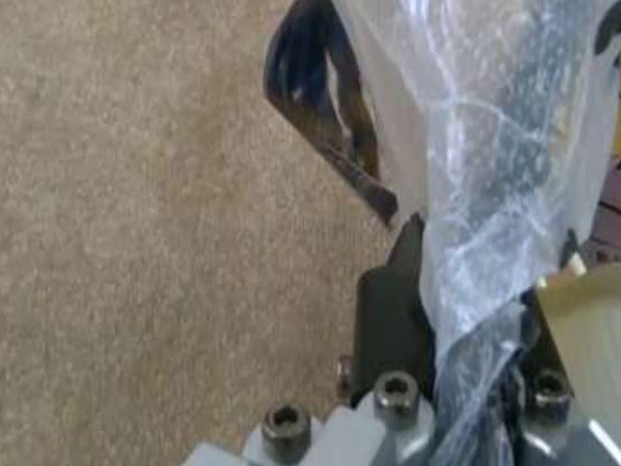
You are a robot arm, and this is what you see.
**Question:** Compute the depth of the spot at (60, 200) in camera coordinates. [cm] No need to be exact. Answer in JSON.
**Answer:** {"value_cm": 42}

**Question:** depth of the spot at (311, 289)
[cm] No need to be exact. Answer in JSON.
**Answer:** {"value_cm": 41}

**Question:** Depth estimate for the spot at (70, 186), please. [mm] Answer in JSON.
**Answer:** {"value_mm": 423}

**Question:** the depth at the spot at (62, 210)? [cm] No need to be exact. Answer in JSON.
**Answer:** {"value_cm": 41}

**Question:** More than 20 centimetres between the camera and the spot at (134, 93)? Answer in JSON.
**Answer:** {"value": true}

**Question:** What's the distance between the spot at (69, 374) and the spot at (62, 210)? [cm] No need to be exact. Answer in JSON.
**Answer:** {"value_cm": 9}

